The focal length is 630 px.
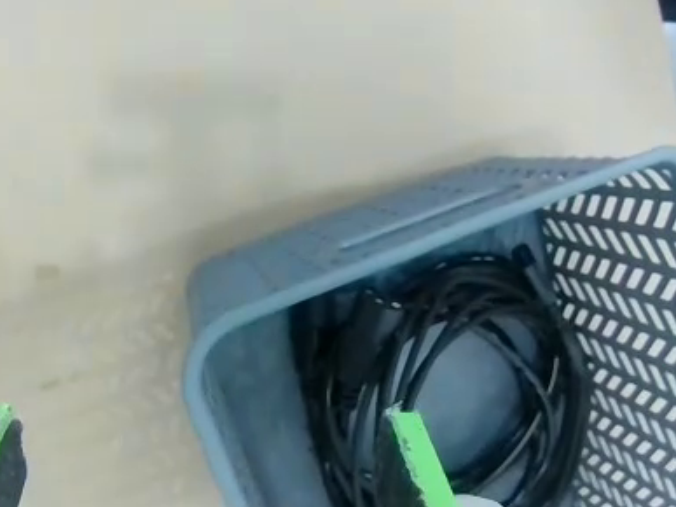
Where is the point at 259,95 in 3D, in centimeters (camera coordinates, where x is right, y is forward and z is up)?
(-3.7, 30.3, 7.7)

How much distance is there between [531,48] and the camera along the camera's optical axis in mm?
344

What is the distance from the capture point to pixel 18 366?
0.29m

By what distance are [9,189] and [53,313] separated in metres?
0.07

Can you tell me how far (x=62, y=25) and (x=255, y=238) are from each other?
0.466ft

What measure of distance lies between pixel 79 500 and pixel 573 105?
36.4 cm

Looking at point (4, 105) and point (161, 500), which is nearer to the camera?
point (4, 105)

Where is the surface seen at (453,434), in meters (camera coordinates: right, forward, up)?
(0.071, 0.371, -0.108)

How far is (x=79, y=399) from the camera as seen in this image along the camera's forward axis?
0.993 ft

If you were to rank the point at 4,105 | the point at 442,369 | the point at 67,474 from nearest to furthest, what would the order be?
1. the point at 4,105
2. the point at 67,474
3. the point at 442,369

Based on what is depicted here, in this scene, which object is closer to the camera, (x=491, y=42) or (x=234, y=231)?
(x=234, y=231)

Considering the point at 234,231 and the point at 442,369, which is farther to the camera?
the point at 442,369

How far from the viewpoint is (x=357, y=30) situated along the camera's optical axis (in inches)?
12.27

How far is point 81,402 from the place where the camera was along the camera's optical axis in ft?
1.00

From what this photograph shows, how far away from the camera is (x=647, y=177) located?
0.865 feet

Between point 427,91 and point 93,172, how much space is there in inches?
6.92

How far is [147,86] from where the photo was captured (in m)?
0.29

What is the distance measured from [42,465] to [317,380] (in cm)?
15.5

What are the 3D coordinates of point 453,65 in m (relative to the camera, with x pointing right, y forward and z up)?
(0.064, 0.331, 0.100)

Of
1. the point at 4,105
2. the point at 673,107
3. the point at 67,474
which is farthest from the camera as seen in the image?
the point at 673,107

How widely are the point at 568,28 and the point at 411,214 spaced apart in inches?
7.18

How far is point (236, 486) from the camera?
0.20 meters

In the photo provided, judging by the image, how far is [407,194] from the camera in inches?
12.48
